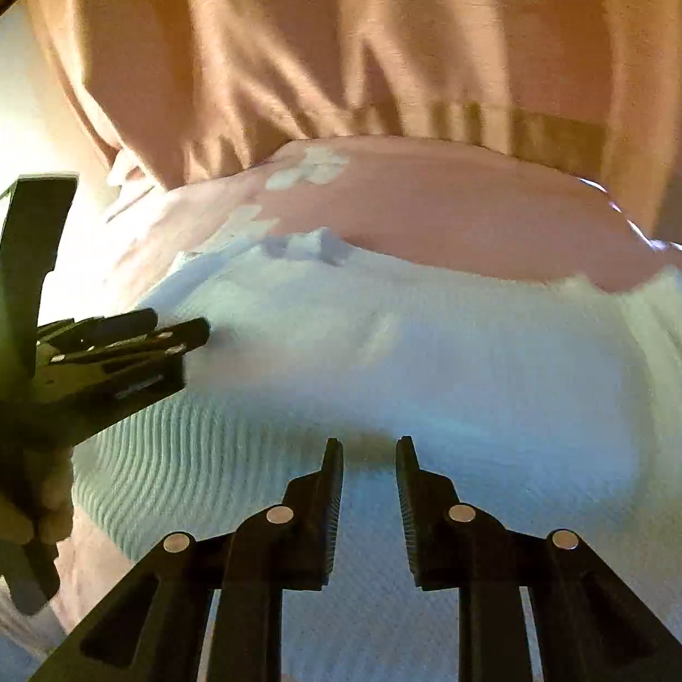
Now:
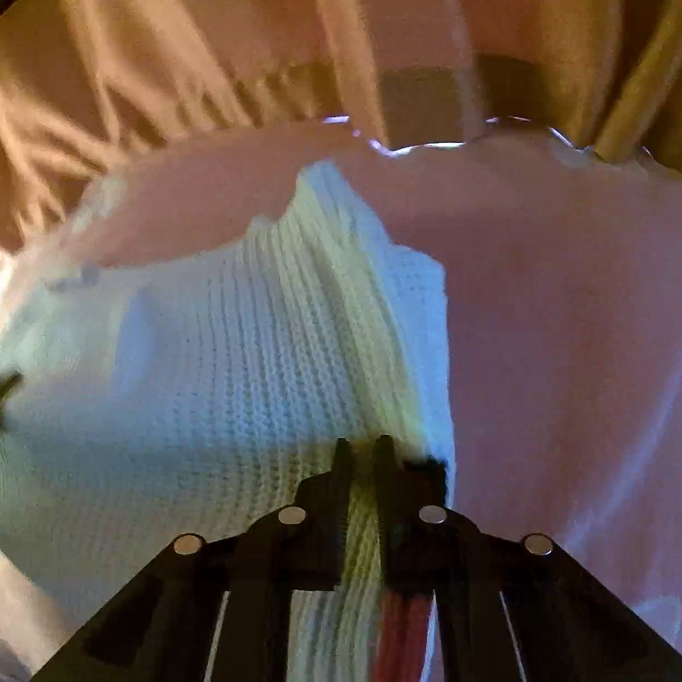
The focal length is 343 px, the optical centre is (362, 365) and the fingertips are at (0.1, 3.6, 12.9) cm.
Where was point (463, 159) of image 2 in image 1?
out of view
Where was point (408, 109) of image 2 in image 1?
[677, 214]
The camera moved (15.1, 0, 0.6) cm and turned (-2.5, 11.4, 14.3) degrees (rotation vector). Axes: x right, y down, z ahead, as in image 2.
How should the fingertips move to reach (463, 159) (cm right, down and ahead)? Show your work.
Same point in image 1: out of view, so can't triangulate
Depth by eye ≈ 23.2 cm
Right of the camera ≈ 8.2 cm
Down from the camera ≈ -16.7 cm
Offset = (right, down, depth) − fingertips = (8.2, -16.7, 23.2) − (0.1, 3.6, 12.9) = (8.1, -20.3, 10.3) cm
Is that point where the fingertips would close? no
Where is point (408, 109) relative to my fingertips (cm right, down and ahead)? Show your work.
Same point in image 1: (677, 214)
Lens distortion: too large to triangulate
Depth by eye ≈ 20.0 cm
Right of the camera ≈ 3.5 cm
Down from the camera ≈ -19.1 cm
Offset = (right, down, depth) − fingertips = (3.5, -19.1, 20.0) − (0.1, 3.6, 12.9) = (3.4, -22.7, 7.1) cm
Is that point where the fingertips would close? no
